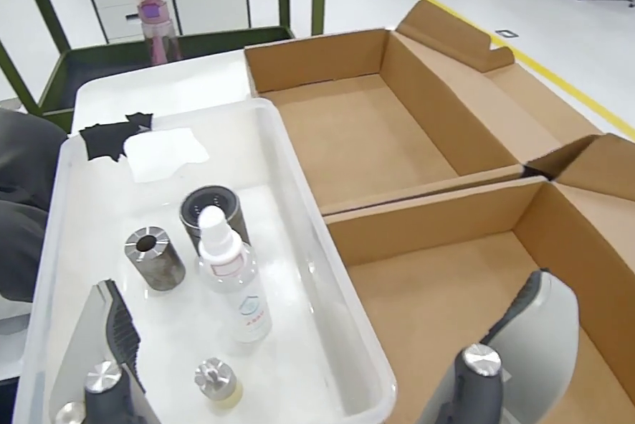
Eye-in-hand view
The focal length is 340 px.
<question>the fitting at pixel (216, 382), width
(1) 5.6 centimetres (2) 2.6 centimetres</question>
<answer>2</answer>
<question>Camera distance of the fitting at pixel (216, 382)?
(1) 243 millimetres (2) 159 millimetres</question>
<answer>1</answer>
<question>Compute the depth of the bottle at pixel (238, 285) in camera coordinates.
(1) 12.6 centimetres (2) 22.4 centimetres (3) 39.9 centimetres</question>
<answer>2</answer>
